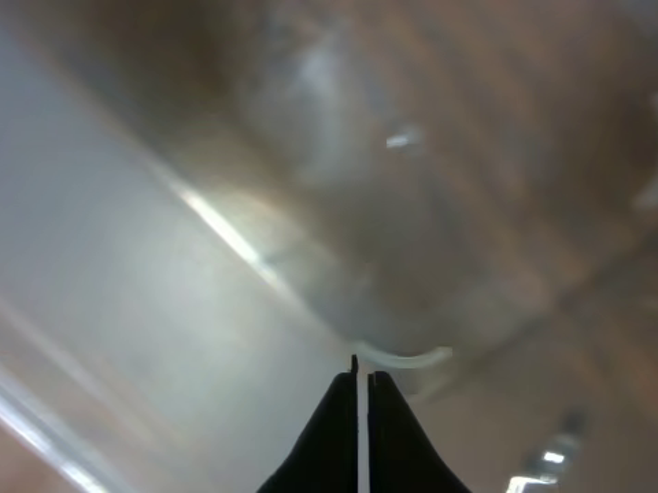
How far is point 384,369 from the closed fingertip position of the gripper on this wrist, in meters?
0.10

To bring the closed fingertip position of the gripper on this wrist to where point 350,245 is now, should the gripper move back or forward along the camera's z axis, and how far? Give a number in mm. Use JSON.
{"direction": "forward", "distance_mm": 85}

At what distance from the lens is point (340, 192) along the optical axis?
0.17m

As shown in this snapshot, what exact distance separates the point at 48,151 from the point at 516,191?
192 mm

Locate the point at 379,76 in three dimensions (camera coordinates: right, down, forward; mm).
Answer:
(18, -62, 159)

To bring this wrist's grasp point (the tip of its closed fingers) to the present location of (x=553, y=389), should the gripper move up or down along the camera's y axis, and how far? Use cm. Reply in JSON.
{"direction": "down", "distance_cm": 2.6}

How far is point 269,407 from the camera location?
212 millimetres

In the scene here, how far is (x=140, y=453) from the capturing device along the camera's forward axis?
0.24m

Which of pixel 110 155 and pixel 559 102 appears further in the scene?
pixel 110 155

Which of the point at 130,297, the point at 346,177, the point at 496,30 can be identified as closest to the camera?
the point at 496,30

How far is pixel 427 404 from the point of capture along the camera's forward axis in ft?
0.64

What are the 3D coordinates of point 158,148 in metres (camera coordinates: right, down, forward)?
(-0.069, -0.040, 0.185)

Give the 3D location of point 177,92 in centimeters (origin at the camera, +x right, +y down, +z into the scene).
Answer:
(-5.8, -6.0, 17.6)

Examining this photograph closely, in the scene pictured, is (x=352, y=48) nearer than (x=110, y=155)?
Yes

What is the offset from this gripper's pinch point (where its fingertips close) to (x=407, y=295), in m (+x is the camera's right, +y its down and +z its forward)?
(0.026, -0.014, 0.087)

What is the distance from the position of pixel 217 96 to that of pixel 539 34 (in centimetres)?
11.8

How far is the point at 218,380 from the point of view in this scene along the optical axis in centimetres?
21.3

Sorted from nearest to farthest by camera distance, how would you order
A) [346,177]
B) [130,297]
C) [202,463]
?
1. [346,177]
2. [130,297]
3. [202,463]

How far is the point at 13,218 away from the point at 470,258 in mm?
202

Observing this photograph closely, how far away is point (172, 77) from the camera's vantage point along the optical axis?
0.17 m

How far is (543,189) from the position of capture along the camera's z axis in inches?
6.24

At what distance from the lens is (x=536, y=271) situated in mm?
168

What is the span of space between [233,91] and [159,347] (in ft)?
0.40

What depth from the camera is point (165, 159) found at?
0.609 ft

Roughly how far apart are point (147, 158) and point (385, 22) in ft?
0.35

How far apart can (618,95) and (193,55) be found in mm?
154
